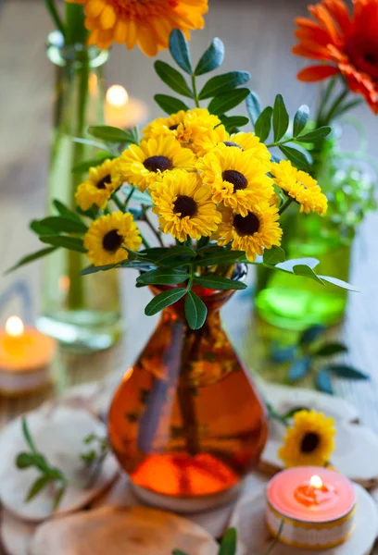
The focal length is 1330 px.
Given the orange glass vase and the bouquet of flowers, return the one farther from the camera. orange glass vase
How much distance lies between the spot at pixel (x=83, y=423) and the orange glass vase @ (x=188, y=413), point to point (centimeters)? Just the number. 10.8
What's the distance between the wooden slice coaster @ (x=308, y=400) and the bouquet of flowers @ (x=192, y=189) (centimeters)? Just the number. 23.0
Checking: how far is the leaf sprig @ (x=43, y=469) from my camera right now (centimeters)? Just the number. 67.8
